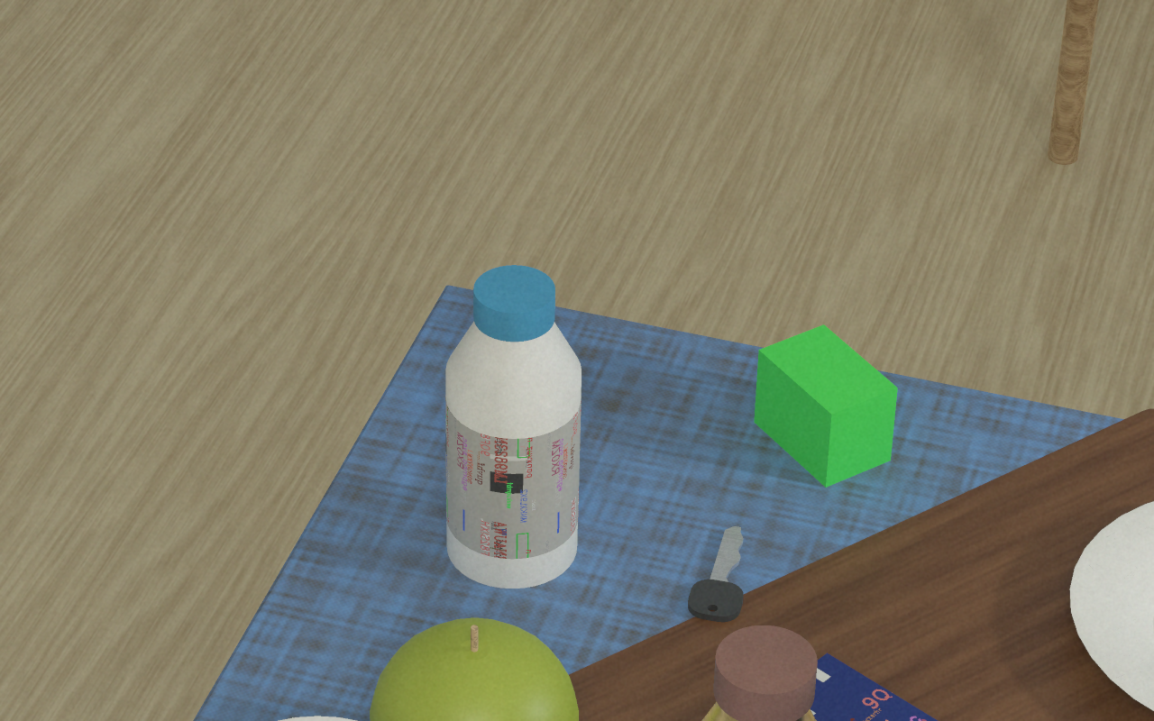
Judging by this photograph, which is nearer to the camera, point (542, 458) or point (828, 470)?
point (542, 458)

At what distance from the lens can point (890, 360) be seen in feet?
9.242

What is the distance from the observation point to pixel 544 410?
1.227 metres

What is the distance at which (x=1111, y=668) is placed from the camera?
4.019 feet

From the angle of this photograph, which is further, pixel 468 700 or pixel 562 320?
pixel 562 320

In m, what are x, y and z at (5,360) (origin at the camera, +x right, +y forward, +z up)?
(-0.478, 2.793, 0.000)

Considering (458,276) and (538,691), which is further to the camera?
(458,276)

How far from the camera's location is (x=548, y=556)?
127.2cm

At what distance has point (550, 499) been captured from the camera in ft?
4.117

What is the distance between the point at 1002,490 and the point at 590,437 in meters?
0.167

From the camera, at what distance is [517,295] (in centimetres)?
121.8

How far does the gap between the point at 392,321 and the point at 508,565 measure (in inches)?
62.54

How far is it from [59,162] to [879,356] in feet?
2.541

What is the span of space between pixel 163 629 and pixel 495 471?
133.0cm

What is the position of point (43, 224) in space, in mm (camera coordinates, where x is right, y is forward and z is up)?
(-472, 2951, 120)

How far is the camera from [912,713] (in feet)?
3.946

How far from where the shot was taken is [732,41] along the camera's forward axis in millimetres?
3217
